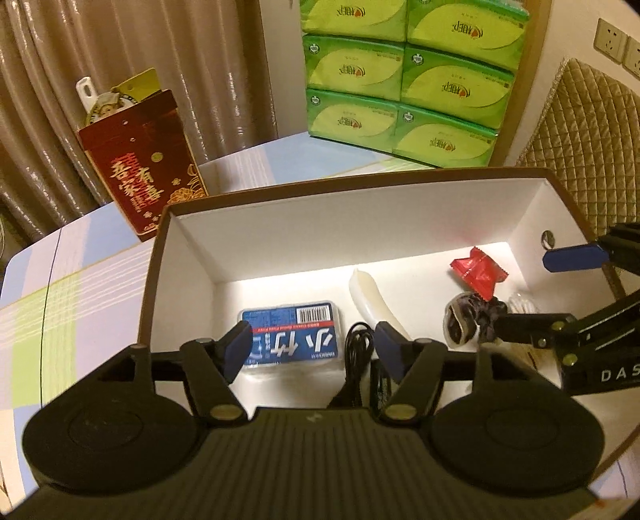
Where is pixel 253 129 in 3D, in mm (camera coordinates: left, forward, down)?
(279, 1270, -579)

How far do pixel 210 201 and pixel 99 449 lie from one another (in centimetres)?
18.9

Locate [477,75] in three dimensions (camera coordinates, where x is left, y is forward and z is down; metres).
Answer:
(-0.182, 0.251, -0.201)

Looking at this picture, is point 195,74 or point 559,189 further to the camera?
point 195,74

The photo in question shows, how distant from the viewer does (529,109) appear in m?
0.590

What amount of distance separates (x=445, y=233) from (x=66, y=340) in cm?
44.7

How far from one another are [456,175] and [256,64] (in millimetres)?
1147

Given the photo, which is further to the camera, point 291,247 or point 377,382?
point 291,247

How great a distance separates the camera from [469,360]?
0.083m

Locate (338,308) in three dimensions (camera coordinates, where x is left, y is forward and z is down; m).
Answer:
(-0.022, 0.273, 0.049)

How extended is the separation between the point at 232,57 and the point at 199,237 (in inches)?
42.69

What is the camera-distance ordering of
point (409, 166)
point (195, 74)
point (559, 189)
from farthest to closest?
point (195, 74) → point (409, 166) → point (559, 189)

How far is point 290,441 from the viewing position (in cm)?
5.1

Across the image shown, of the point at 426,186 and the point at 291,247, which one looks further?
the point at 291,247

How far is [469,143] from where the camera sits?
324 millimetres

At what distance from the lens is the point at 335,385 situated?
0.757 feet

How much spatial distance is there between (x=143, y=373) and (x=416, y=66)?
36.6 centimetres

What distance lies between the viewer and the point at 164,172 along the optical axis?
27.9 centimetres

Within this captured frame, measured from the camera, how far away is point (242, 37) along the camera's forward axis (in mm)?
909

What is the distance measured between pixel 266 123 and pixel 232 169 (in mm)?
1006

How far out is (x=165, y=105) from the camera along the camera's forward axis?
227mm

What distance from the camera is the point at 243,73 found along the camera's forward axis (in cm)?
103.6

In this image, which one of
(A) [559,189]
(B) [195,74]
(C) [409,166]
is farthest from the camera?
(B) [195,74]
